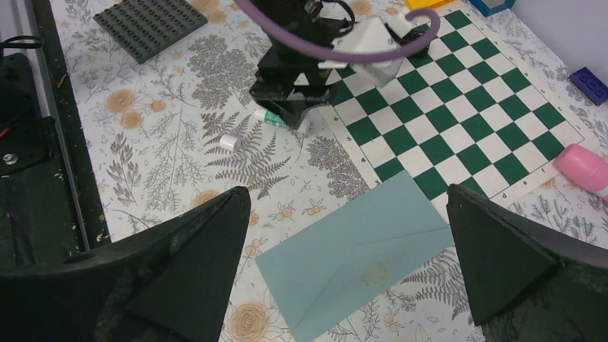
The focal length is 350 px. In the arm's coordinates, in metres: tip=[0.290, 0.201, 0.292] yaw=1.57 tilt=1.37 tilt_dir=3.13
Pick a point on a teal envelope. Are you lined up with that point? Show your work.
Teal envelope: at (335, 264)
Where the gripper would land, going straight down: (337, 286)
Error right in the picture ≈ -0.003 m
Error up in the picture ≈ 0.023 m
Picture right, in the arm's axes = (cos(yaw), sin(yaw)) = (cos(1.57), sin(1.57)) = (0.001, 1.000)
Picture up, in the arm's axes = (-sin(yaw), cos(yaw)) = (-1.000, 0.001)
Move = error right × picture right + error up × picture up = -0.003 × (0.001, 1.000) + 0.023 × (-1.000, 0.001) = (-0.023, -0.003) m
Target = tip + move = (0.290, 0.201) + (-0.023, -0.003) = (0.267, 0.198) m
Distance to move = √((-0.023)² + (-0.003)²) = 0.023 m
Lined up (within 0.02 m)? 0.023 ≥ 0.02, so no
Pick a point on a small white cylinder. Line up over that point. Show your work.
Small white cylinder: at (229, 142)
Where the gripper would land, going straight down: (337, 286)
Error right in the picture ≈ -0.142 m
Error up in the picture ≈ 0.172 m
Picture right, in the arm's axes = (cos(yaw), sin(yaw)) = (cos(1.57), sin(1.57)) = (0.001, 1.000)
Picture up, in the arm's axes = (-sin(yaw), cos(yaw)) = (-1.000, 0.001)
Move = error right × picture right + error up × picture up = -0.142 × (0.001, 1.000) + 0.172 × (-1.000, 0.001) = (-0.172, -0.142) m
Target = tip + move = (0.290, 0.201) + (-0.172, -0.142) = (0.118, 0.059) m
Distance to move = √((-0.172)² + (-0.142)²) = 0.223 m
Lined up to begin with (within 0.02 m)? 0.223 ≥ 0.02, so no
